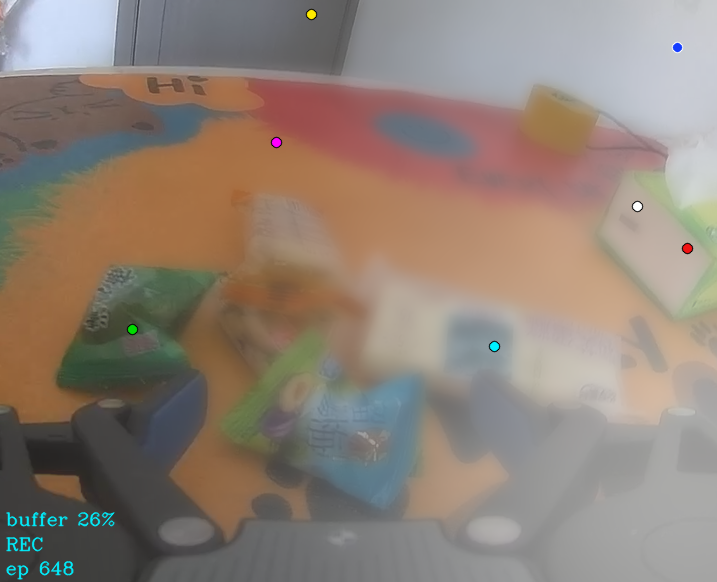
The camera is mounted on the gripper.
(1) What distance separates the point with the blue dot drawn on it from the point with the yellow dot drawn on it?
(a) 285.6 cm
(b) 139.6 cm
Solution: (b) 139.6 cm
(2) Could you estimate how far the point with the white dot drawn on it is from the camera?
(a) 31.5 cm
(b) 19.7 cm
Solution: (a) 31.5 cm
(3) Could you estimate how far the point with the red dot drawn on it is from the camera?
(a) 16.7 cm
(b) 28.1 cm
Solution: (b) 28.1 cm
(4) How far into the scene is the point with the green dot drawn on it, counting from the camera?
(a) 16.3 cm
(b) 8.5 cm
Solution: (a) 16.3 cm
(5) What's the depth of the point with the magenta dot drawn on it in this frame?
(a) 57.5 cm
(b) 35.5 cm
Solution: (b) 35.5 cm
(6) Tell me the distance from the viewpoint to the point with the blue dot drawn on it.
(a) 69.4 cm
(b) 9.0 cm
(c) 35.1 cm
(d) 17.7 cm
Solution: (a) 69.4 cm
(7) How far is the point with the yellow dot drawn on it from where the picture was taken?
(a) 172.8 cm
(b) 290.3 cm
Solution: (a) 172.8 cm
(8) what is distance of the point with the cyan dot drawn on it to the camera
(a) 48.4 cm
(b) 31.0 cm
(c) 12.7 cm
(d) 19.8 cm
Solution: (d) 19.8 cm
